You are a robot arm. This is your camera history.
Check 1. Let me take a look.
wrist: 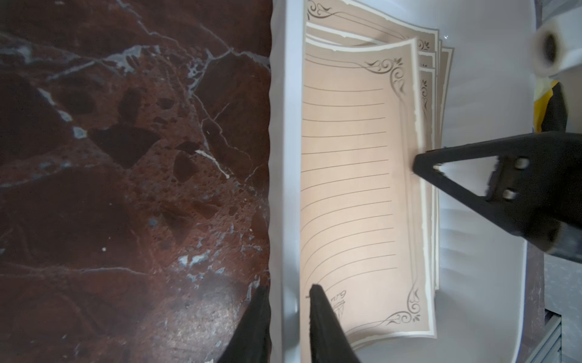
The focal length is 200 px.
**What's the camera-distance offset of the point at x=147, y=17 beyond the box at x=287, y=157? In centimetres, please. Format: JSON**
{"result_cm": 3.6}

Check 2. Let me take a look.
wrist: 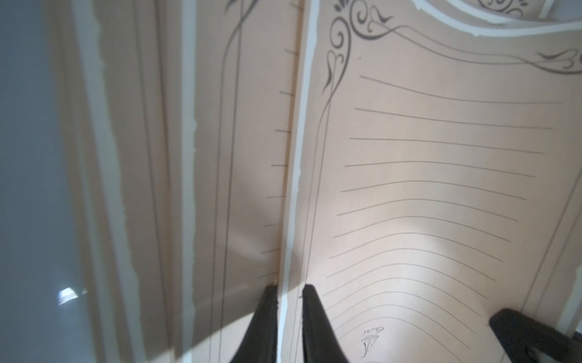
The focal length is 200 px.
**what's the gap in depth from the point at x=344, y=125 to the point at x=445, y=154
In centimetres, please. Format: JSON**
{"result_cm": 3.2}

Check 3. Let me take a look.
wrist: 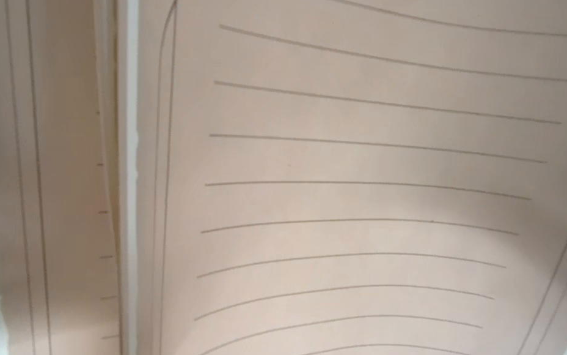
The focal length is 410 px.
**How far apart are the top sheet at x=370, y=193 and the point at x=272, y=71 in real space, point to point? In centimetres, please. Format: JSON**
{"result_cm": 4.9}

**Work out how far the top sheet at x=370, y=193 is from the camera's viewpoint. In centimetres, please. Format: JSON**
{"result_cm": 14.0}

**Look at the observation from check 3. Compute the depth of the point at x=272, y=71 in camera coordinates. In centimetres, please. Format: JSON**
{"result_cm": 11.5}

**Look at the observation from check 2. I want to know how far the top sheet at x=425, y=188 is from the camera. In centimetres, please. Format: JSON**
{"result_cm": 12.4}

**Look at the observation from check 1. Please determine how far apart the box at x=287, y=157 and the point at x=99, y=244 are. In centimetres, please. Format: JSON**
{"result_cm": 11.9}

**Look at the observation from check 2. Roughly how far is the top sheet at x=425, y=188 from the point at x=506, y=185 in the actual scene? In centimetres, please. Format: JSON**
{"result_cm": 4.8}

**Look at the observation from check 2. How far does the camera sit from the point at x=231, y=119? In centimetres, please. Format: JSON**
{"result_cm": 6.7}

